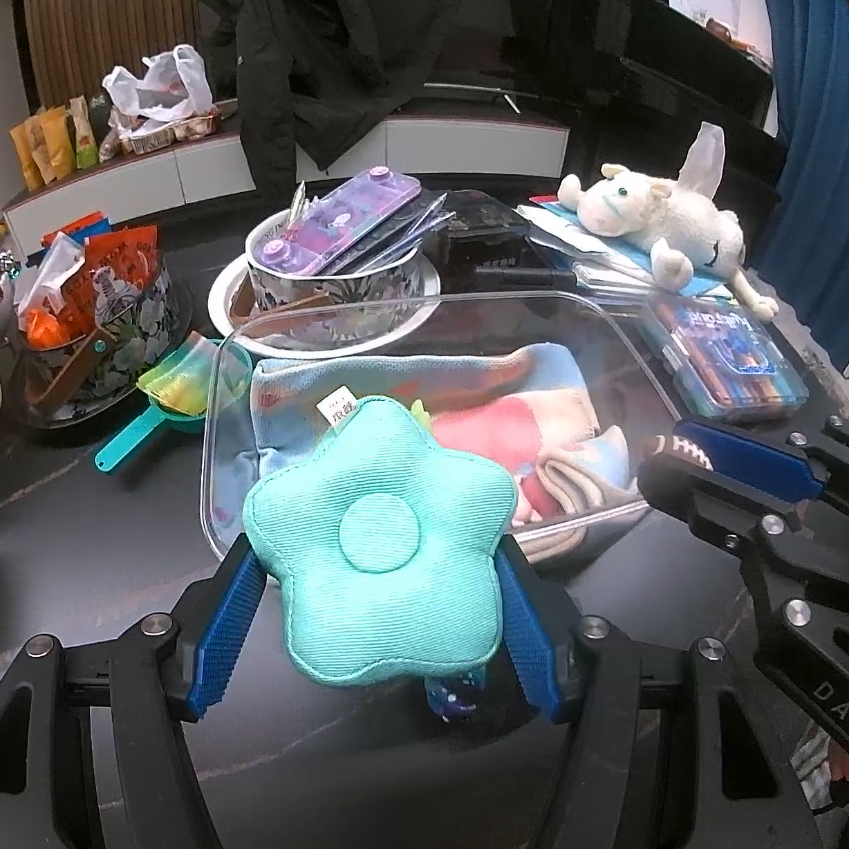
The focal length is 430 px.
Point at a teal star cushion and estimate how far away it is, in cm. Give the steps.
Location: (379, 538)
Edges: (278, 581), (516, 498)
Size in pixels = sqrt((516 - 278)**2 + (581 - 498)**2) = 252 px
Physical size ~ 6.8 cm
Distance = focal length * physical size / size in pixels = 430 * 6.8 / 252 = 11.6 cm
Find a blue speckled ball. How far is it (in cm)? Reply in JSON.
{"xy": [453, 700], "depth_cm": 15.1}
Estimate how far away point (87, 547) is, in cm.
23.3
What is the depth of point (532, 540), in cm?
19.5
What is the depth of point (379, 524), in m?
0.111
